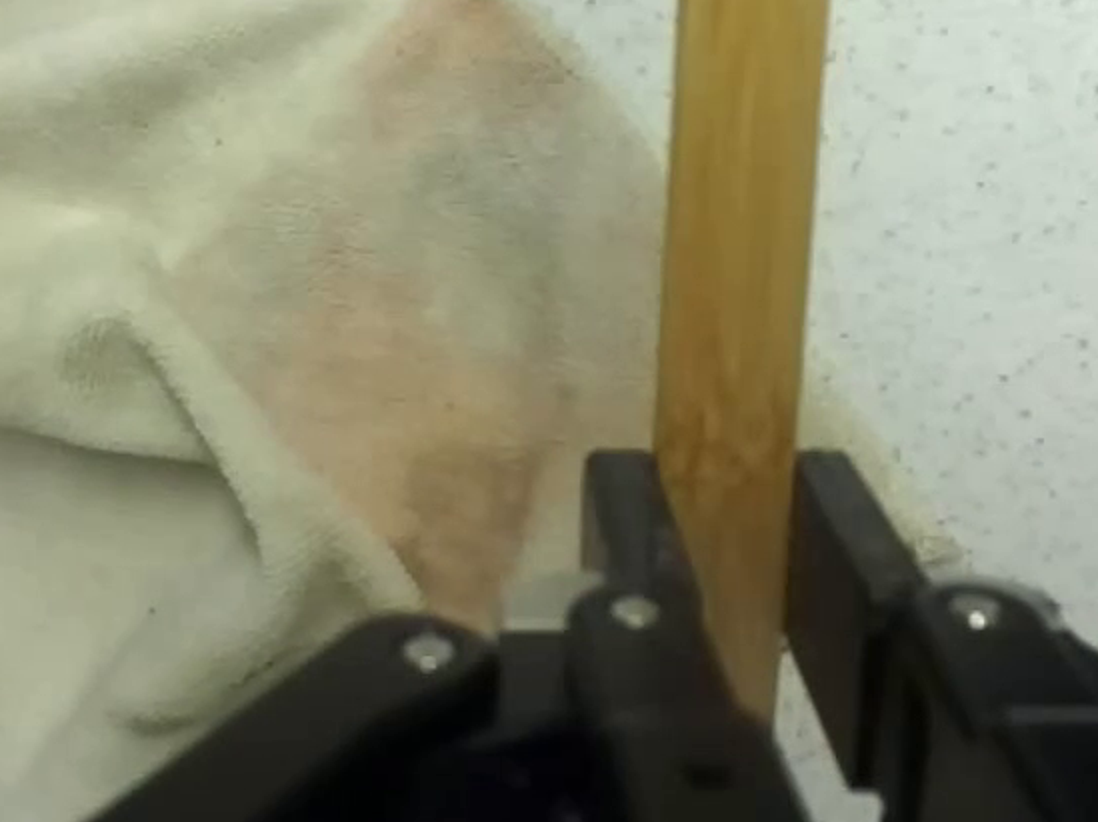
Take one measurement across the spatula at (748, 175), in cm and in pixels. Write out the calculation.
Real size ≈ 1.5 cm
Edges: (670, 170), (814, 180)
Apparent size = √((814 - 670)² + (180 - 170)²) = 144 px
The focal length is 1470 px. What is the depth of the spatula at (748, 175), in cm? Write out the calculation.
Distance from the camera = focal length · real size / apparent size = 1470 · 1.5 / 144 = 15.3 cm
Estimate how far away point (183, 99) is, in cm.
33.3
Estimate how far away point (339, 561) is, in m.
0.298
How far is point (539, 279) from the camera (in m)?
0.310
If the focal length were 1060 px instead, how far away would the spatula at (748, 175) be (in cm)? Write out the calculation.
Distance from the camera = focal length · real size / apparent size = 1060 · 1.5 / 144 = 11.0 cm
